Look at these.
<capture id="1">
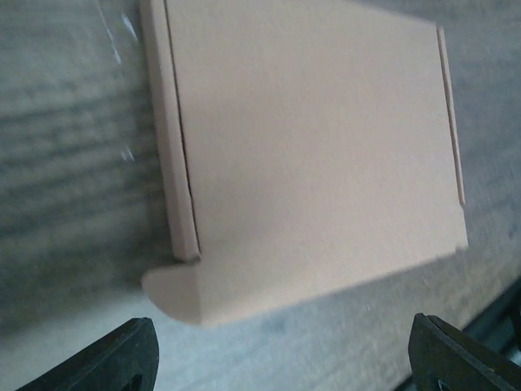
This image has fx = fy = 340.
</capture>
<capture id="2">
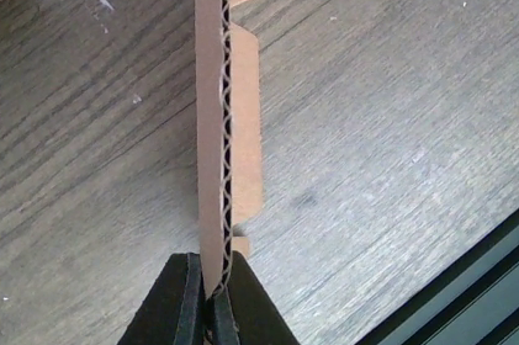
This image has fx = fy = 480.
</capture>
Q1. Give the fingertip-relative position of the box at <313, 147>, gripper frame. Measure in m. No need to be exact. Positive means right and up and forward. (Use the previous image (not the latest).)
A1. 0.02, 0.03, 0.10

